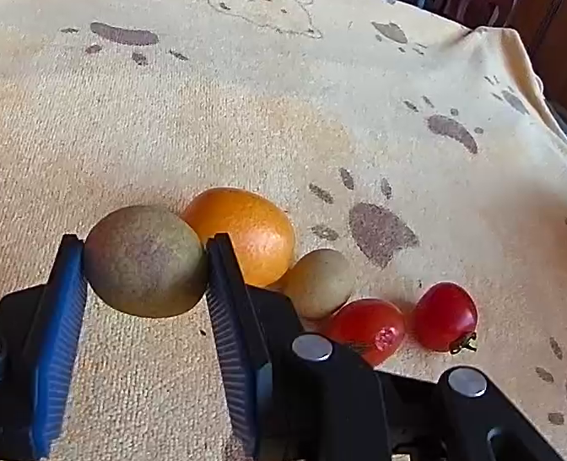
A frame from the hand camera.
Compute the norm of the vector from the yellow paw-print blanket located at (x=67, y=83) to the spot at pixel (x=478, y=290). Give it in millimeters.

238 millimeters

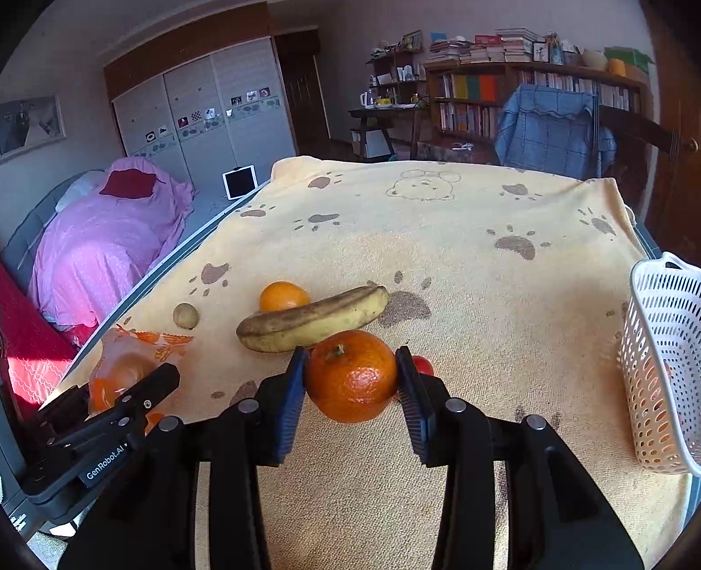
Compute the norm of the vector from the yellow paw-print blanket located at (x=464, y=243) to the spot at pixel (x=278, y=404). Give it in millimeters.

246 millimeters

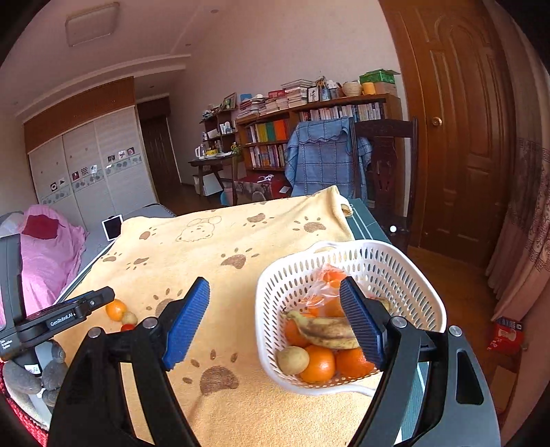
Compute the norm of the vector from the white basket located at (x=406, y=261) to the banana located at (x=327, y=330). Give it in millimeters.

114 millimeters

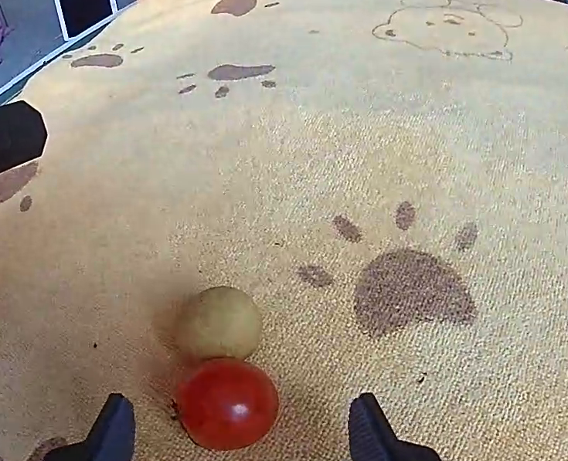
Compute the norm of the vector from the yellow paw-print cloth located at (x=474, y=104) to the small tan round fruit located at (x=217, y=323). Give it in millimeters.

184 millimeters

